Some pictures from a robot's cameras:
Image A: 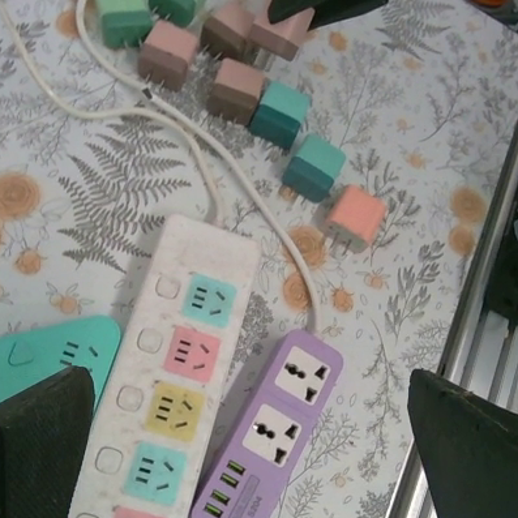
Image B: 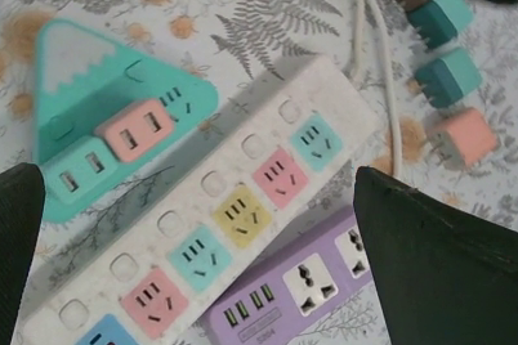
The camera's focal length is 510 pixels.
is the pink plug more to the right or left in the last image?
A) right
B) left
B
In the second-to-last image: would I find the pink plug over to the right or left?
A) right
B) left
A
